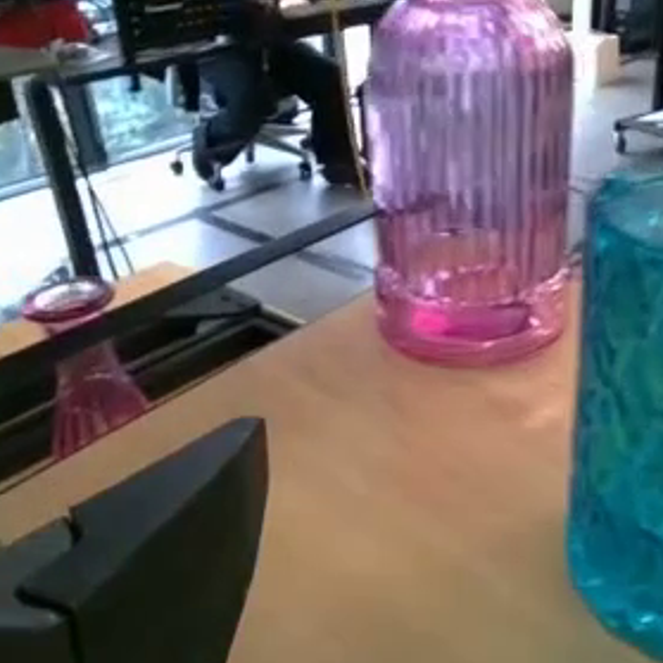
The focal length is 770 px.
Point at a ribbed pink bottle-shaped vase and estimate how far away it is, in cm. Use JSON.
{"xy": [471, 65], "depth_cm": 20.8}
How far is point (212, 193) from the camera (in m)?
3.218
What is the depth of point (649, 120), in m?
3.487
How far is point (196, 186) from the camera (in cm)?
331.6
